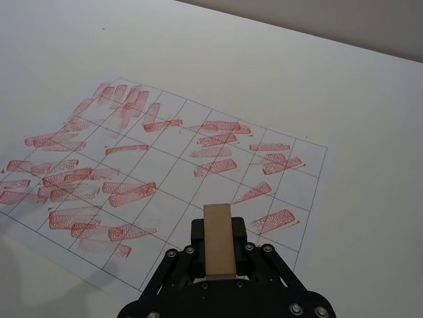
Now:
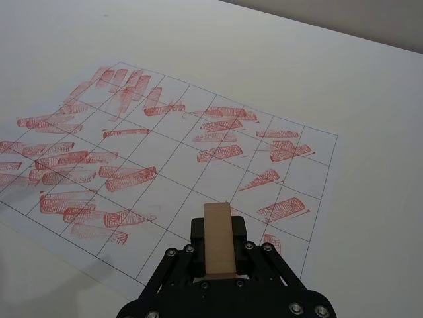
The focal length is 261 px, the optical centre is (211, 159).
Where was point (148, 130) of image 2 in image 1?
[147, 146]
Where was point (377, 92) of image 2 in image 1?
[367, 103]
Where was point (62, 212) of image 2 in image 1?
[69, 228]
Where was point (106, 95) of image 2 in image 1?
[106, 112]
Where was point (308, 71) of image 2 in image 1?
[300, 84]
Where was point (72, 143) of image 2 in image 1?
[76, 160]
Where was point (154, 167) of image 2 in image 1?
[154, 183]
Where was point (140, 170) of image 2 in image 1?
[141, 186]
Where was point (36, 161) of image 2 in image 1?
[43, 179]
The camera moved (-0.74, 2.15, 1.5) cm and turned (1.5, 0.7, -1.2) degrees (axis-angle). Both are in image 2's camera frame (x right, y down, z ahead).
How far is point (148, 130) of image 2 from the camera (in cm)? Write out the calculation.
Same point in image 1: (147, 146)
Lens distortion: small
Corrected for the turn = (147, 146) rotated by (-1.5, -0.7, 1.2) degrees = (144, 151)
Shift in y = 151 - 130 = 21 px
Pixels from centre = 151 - 159 = -8 px
Depth = (focal length · move down - pixels from centre · move ahead) / shift = (261 · 2.15 - (-8) · 1.5) / 21 = (561.15 - (-12)) / 21 = 573.15 / 21 = 27.3 cm
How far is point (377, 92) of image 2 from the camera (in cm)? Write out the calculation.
Same point in image 1: (367, 103)
Lens distortion: small
Corrected for the turn = (367, 103) rotated by (-1.5, -0.7, 1.2) degrees = (363, 114)
Shift in y = 114 - 92 = 22 px
Pixels from centre = 114 - 159 = -45 px
Depth = (focal length · move down - pixels from centre · move ahead) / shift = (261 · 2.15 - (-45) · 1.5) / 22 = (561.15 - (-67.5)) / 22 = 628.65 / 22 = 28.6 cm
